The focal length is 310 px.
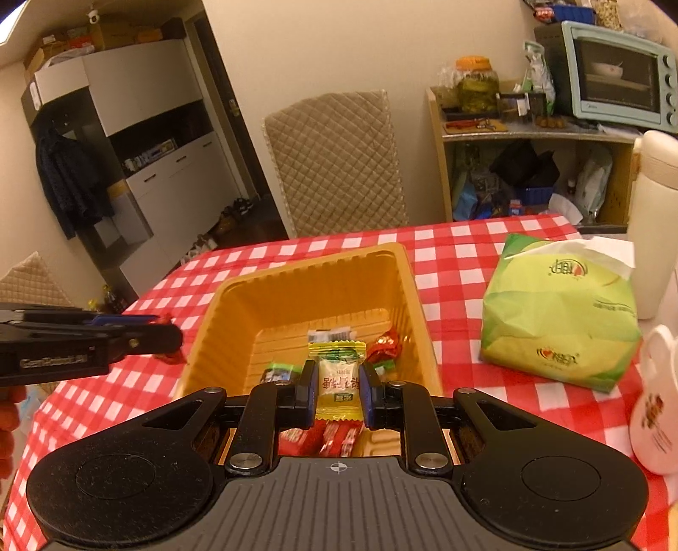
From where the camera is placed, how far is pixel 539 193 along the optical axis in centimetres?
84.1

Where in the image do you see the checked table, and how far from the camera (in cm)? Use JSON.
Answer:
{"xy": [458, 254], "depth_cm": 39.2}

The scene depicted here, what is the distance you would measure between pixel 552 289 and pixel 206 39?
3470 mm

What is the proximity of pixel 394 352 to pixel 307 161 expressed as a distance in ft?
2.955

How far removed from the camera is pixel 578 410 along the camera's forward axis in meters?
0.189

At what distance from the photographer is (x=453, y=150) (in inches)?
39.18

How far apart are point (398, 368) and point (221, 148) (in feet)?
10.319

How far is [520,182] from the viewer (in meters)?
0.903

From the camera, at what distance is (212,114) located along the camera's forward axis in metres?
2.571

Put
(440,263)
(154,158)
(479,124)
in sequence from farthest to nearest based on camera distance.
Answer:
(154,158) → (479,124) → (440,263)

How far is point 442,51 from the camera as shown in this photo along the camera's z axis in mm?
814

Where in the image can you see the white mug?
(657,407)

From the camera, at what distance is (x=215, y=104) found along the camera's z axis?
8.326 feet

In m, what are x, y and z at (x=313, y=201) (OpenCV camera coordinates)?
(-0.088, -0.325, 1.089)

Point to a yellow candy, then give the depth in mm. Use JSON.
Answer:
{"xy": [338, 377], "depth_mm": 135}

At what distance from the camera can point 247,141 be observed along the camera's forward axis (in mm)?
2857

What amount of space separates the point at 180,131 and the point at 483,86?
271.8cm

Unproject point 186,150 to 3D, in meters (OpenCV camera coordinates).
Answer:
(-1.330, -1.245, 2.336)

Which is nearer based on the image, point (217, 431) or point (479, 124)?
point (217, 431)

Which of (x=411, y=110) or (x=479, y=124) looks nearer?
(x=479, y=124)

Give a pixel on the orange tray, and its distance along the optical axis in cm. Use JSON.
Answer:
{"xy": [407, 297], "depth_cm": 26.3}
